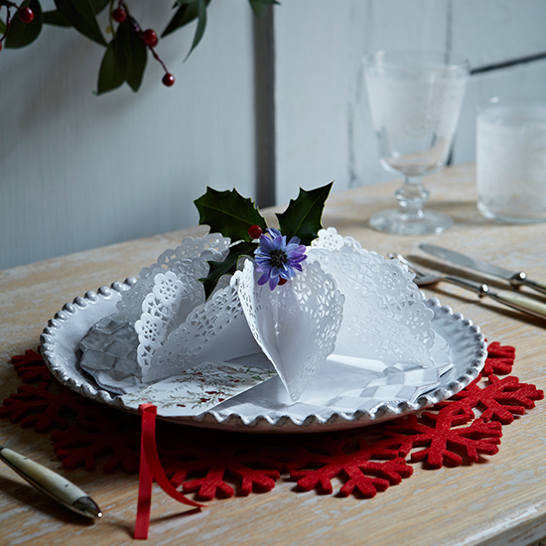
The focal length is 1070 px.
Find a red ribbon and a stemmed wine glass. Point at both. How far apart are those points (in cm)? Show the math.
Red ribbon: at (152, 473), depth ~ 56.0 cm
Stemmed wine glass: at (415, 128), depth ~ 96.0 cm
Offset across the image ~ 30.2 cm
Depth offset = 96.0 - 56.0 = 40.0 cm
Straight-line distance = sqrt(offset across the image**2 + depth offset**2) = sqrt(30.2**2 + 40.0**2) = 50.1 cm
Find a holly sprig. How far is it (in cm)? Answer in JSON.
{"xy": [249, 216], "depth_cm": 64.3}
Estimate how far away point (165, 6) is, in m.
0.984
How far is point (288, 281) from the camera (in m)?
0.635
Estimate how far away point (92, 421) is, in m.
0.627
